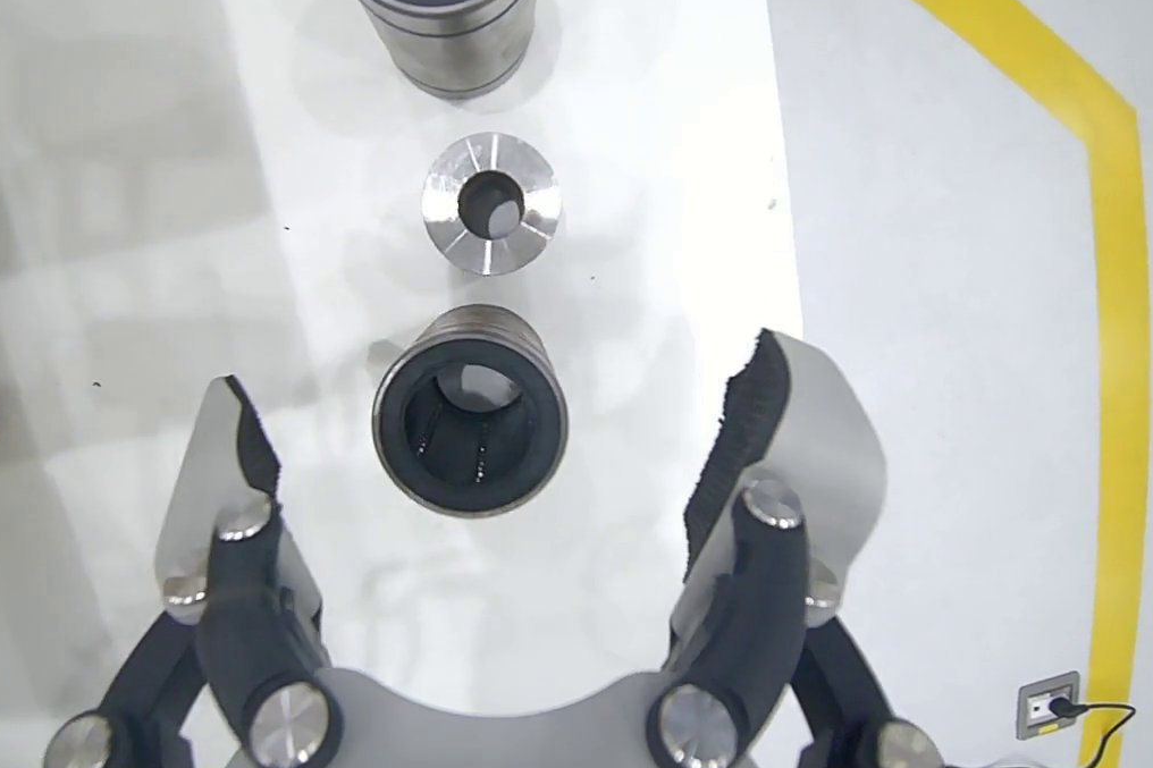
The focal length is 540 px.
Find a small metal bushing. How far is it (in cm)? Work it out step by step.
Pixel: (488, 196)
Edges: (441, 155), (539, 253)
Apparent size = sqrt((539 - 441)**2 + (253 - 155)**2) = 139 px
True size ~ 3.7 cm
Distance = focal length * true size / apparent size = 540 * 3.7 / 139 = 14.4 cm
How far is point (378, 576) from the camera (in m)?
0.23
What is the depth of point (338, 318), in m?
0.20
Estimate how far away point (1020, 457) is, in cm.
81.0
